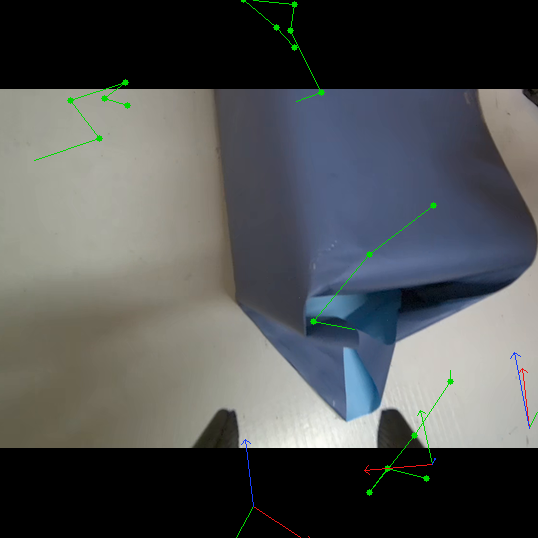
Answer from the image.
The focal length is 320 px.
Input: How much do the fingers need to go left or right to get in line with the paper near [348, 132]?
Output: 1.8 cm right
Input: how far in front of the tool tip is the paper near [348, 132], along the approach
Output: 7.5 cm
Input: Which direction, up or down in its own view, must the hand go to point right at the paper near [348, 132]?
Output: up
